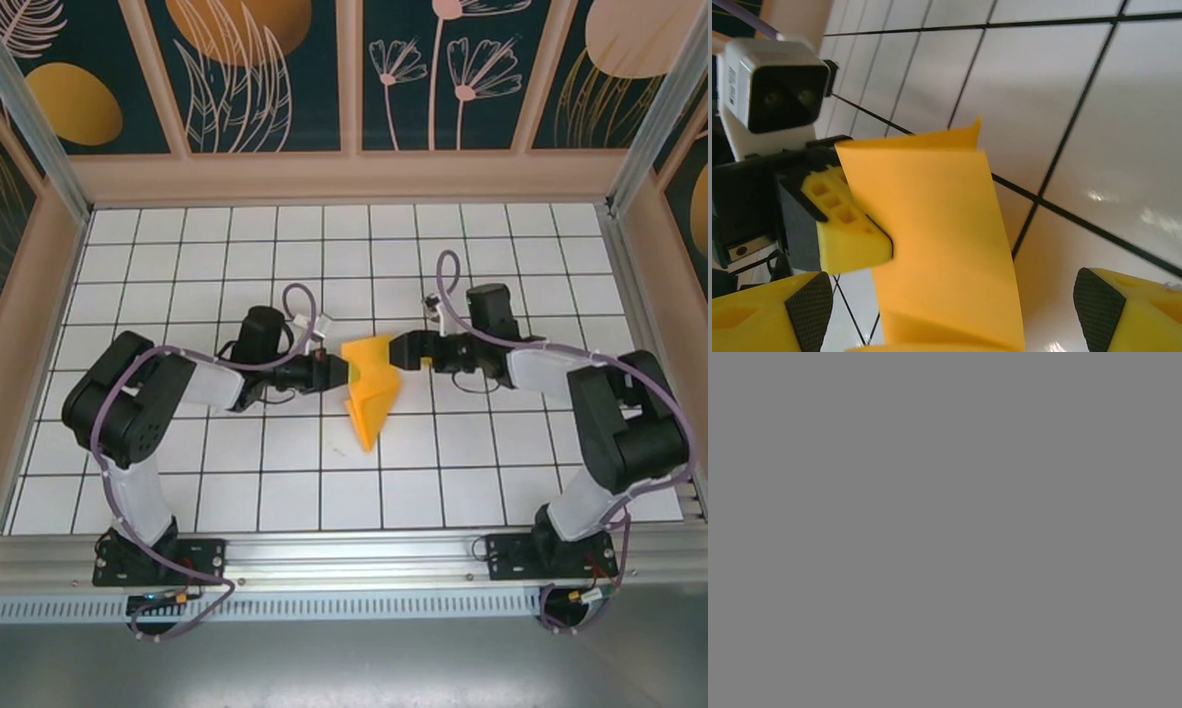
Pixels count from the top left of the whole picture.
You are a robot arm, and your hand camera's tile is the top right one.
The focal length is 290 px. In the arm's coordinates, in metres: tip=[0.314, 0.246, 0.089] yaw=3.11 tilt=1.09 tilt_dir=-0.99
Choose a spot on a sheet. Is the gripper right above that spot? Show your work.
Sheet: at (939, 242)
Going straight down, the gripper lands at: (1014, 284)
Gap right in the picture ≈ -0.027 m
Gap up in the picture ≈ 0.018 m
Picture right, in the arm's axes = (cos(yaw), sin(yaw)) = (cos(3.11), sin(3.11)) = (-1.000, 0.032)
Picture up, in the arm's axes = (-sin(yaw), cos(yaw)) = (-0.032, -1.000)
Move = gap right × picture right + gap up × picture up = -0.027 × (-1.000, 0.032) + 0.018 × (-0.032, -1.000) = (0.026, -0.019) m
New position = tip + move = (0.314, 0.246) + (0.026, -0.019) = (0.340, 0.227) m
Distance to move = √(0.026² + (-0.019)²) = 0.032 m
Lined up (within 0.02 m)? 0.032 ≥ 0.02, so no
